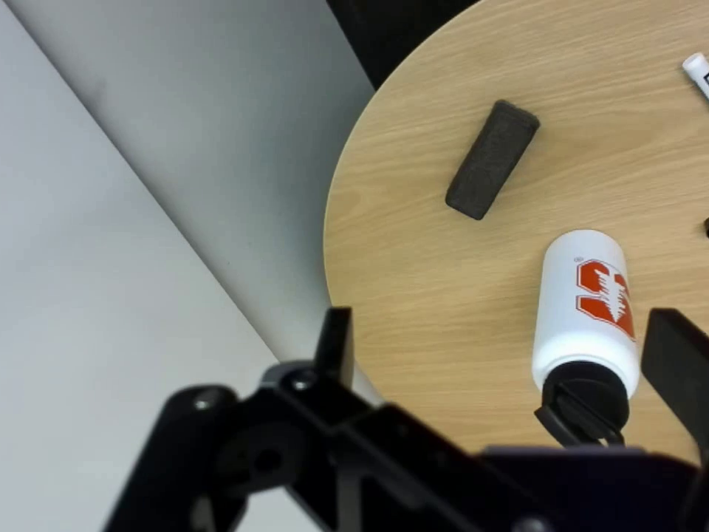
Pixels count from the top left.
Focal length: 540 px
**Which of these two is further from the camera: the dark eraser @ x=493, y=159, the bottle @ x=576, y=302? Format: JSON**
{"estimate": "dark eraser"}

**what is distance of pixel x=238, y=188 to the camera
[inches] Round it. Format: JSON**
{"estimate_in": 30}

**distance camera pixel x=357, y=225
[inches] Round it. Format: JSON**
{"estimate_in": 27}

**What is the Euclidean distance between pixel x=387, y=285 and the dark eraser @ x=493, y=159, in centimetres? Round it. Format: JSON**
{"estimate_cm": 24}

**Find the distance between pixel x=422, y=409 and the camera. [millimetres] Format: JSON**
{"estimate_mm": 826}

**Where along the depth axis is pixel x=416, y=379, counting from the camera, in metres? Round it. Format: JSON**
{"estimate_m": 0.80}

